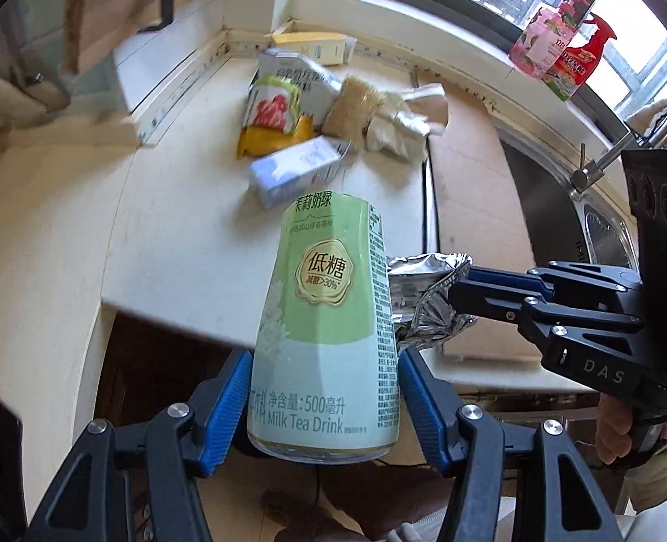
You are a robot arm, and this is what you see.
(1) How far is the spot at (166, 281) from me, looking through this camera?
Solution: About 8.8 inches from the camera.
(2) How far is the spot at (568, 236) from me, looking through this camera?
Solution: About 19.3 inches from the camera.
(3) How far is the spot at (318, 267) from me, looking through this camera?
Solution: About 4.3 inches from the camera.
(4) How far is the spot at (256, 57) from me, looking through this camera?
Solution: About 15.0 inches from the camera.
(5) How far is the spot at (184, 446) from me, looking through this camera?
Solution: About 2.4 inches from the camera.
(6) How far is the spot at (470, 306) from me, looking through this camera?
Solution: About 5.9 inches from the camera.
